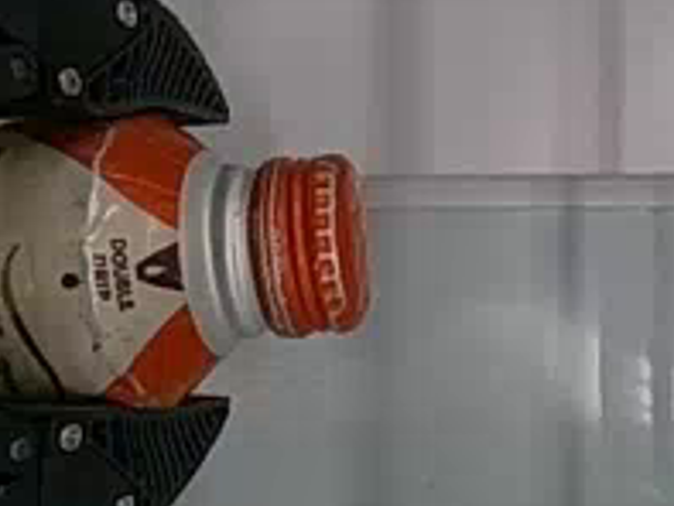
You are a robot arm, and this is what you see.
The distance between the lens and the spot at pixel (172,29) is 17 centimetres.
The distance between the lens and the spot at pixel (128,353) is 15 centimetres.
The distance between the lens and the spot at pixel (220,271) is 15 centimetres.
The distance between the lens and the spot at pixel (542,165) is 28 centimetres.
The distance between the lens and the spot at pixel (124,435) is 15 centimetres.
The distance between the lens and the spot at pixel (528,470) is 29 centimetres.
